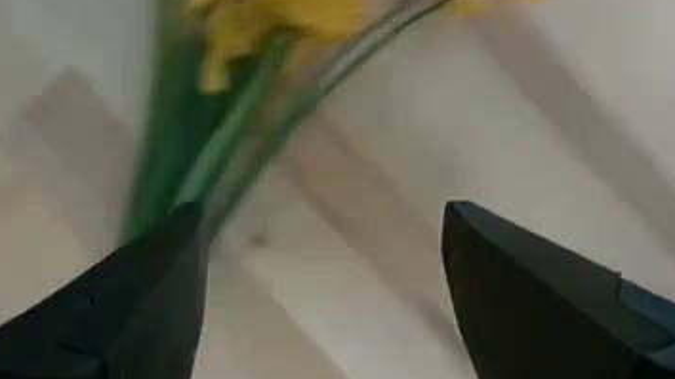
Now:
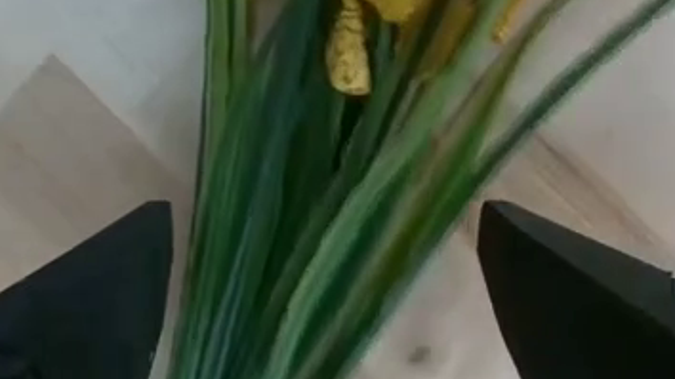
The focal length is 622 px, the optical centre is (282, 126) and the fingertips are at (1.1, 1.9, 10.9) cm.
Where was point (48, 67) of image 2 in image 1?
[69, 71]
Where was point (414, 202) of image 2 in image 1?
[253, 147]
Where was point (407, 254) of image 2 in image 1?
[249, 178]
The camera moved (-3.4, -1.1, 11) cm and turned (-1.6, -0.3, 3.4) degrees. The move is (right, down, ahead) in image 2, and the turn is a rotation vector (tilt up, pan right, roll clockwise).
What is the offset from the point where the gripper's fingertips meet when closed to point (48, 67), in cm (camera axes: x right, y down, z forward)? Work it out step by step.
Match in image 1: (69, 71)
Lens distortion: small, but the shift is too small to rely on once the turn is undone
Estimated depth ≈ 12.6 cm
Right of the camera = (x - centre x) · depth / focal length = (48 - 282) · 12.6 / 622 = -4.7 cm
Down from the camera = (y - centre y) · depth / focal length = (67 - 126) · 12.6 / 622 = -1.2 cm
From the fingertips = (right, down, depth) - fingertips = (-4.7, -1.2, 12.6) - (1.1, 1.9, 10.9) = (-5.8, -3.1, 1.7) cm
Between the fingers? no
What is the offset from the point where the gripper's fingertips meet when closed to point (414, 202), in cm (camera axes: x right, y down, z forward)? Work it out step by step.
Match in image 1: (253, 147)
Lens distortion: small
Corrected for the turn = (253, 147) rotated by (1.6, 0.3, -3.4) degrees = (257, 131)
Shift in x = 257 - 414 = -157 px
Pixels from centre = 257 - 282 = -25 px
Depth = (focal length · move right - pixels from centre · move ahead) / shift = (622 · (-3.4) - (-25) · 11) / (-157) = (-2114.8 - (-275)) / (-157) = -1839.8 / (-157) = 11.7 cm
Right of the camera = (x - centre x) · depth / focal length = (414 - 282) · 11.7 / 622 = 2.5 cm
Down from the camera = (y - centre y) · depth / focal length = (202 - 126) · 11.7 / 622 = 1.4 cm
From the fingertips = (right, down, depth) - fingertips = (2.5, 1.4, 11.7) - (1.1, 1.9, 10.9) = (1.4, -0.5, 0.8) cm
Between the fingers? maybe
